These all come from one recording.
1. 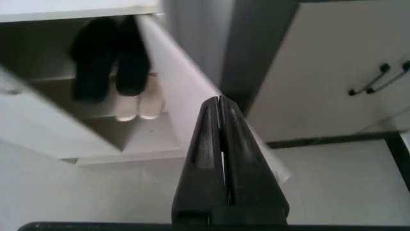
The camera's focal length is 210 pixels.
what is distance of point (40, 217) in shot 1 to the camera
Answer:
865mm, roughly.
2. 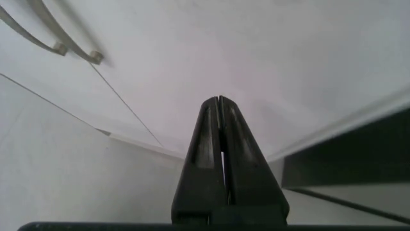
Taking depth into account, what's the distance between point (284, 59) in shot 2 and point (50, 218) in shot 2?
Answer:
Roughly 901mm in a straight line.
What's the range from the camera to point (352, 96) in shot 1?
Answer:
I'd say 460mm.
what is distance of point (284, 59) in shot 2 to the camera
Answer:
212mm.
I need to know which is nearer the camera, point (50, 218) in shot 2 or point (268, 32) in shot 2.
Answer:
Point (268, 32) in shot 2 is closer.
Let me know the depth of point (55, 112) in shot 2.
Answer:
Point (55, 112) in shot 2 sits about 872mm away.
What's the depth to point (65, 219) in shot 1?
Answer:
It's roughly 852mm from the lens.
